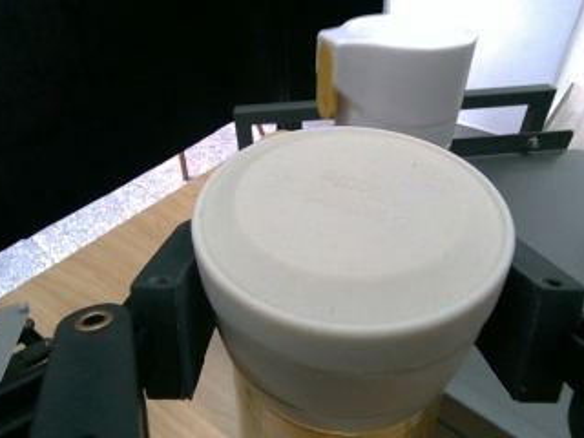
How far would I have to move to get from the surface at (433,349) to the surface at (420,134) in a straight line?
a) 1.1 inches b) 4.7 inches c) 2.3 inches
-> b) 4.7 inches
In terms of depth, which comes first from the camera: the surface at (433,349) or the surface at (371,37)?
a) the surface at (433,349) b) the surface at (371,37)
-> a) the surface at (433,349)
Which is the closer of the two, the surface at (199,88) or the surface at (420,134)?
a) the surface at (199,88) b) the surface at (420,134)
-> b) the surface at (420,134)
